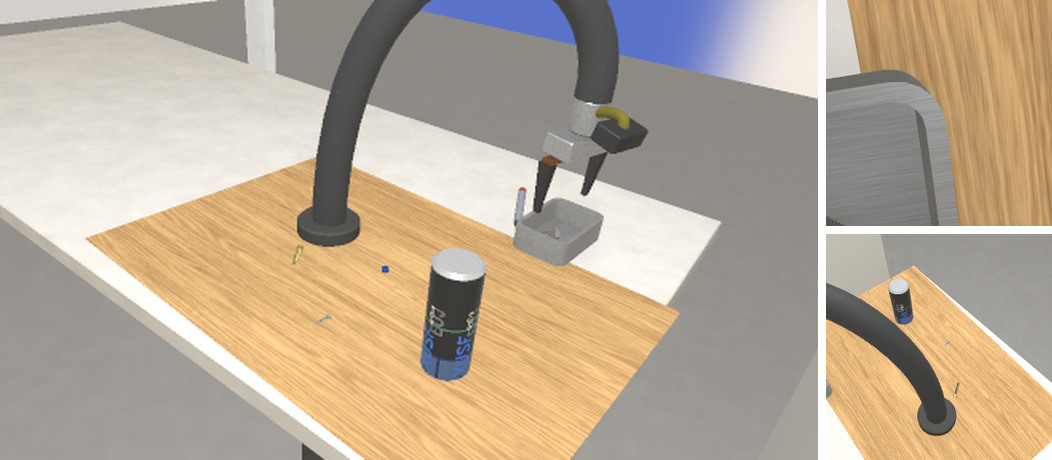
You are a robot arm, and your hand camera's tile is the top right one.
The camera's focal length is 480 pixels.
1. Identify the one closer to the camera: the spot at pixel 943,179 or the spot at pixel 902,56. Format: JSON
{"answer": "spot at pixel 943,179"}
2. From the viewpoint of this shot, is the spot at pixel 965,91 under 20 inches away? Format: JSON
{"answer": true}
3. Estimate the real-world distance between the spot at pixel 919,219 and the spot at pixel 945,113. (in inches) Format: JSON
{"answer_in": 1.8}
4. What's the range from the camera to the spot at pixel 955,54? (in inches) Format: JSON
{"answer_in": 7.3}
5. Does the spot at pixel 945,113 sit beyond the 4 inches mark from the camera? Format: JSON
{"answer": true}
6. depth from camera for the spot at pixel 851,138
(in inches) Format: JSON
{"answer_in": 7.2}
